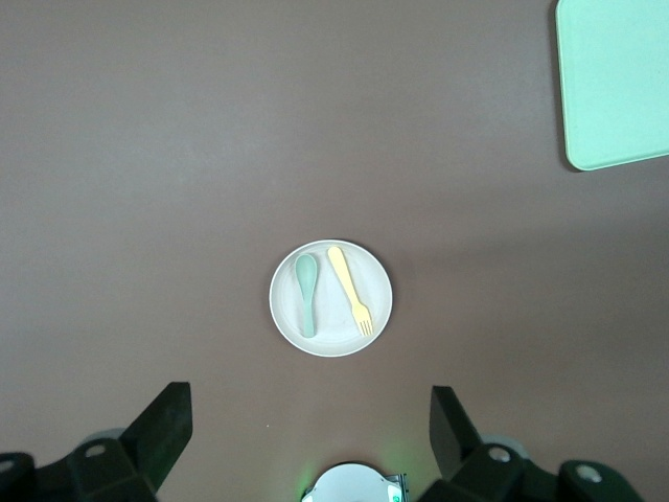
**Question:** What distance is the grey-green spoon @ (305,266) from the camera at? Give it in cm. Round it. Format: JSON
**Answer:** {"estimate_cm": 66}

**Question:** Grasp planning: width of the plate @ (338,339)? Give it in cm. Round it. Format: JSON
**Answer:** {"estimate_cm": 20}

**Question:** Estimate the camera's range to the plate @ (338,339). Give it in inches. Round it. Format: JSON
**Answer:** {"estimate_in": 27}

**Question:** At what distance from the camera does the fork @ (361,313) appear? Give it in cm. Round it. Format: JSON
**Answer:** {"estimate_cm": 67}

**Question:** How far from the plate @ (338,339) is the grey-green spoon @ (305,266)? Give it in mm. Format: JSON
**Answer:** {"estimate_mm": 139}

